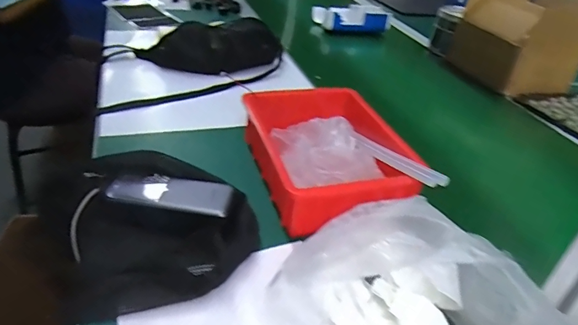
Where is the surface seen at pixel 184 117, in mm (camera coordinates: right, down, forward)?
(-182, -78, 744)

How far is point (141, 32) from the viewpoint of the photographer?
1045 mm

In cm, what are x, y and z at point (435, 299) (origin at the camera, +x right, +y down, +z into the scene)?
(13.4, 12.5, 38.9)

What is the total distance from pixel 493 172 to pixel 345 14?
0.544 meters

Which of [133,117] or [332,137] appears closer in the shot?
[332,137]

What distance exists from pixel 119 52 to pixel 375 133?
1.820 ft

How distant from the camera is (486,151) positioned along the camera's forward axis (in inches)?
40.87

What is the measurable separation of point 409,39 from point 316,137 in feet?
2.426

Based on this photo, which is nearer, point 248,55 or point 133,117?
point 133,117

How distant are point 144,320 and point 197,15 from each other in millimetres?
904

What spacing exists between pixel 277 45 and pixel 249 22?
0.252 feet

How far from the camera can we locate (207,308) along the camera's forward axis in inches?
15.15

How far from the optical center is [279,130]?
0.572 m

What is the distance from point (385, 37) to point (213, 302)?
0.938m

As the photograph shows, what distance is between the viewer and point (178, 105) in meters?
0.735

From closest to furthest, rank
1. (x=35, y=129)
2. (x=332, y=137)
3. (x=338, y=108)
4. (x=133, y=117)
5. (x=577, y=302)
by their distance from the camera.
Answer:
(x=577, y=302), (x=332, y=137), (x=338, y=108), (x=133, y=117), (x=35, y=129)

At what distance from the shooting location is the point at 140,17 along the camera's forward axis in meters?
1.033

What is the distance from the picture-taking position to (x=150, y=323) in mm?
370

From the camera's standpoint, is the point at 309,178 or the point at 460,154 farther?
the point at 460,154

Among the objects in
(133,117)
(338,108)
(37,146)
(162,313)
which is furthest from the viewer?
(37,146)

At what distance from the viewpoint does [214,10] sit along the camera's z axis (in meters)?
1.144

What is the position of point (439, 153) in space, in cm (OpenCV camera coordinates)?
(36.3, -2.1, 102.7)

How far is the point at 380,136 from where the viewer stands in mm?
646
